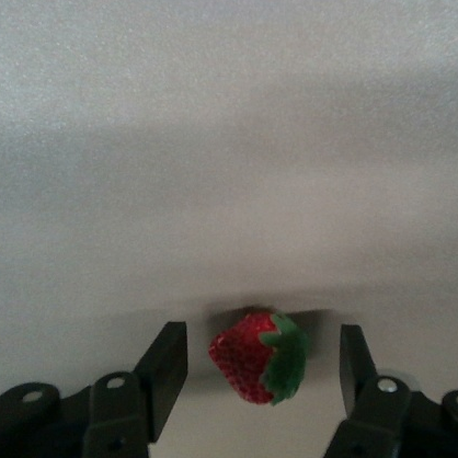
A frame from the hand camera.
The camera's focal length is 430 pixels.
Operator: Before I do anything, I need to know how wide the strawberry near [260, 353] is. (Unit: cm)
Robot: about 3 cm
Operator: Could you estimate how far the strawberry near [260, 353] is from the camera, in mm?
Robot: about 147 mm
